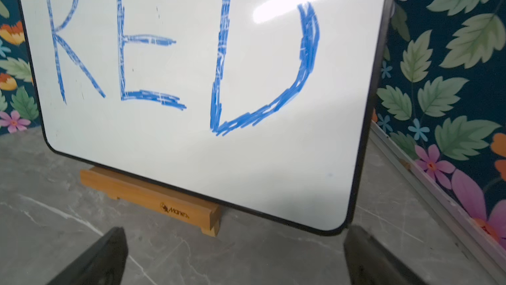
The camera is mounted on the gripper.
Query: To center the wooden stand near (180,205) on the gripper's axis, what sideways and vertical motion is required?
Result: 0.054 meters to the left and 0.103 meters down
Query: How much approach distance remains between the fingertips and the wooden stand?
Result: 0.109 meters
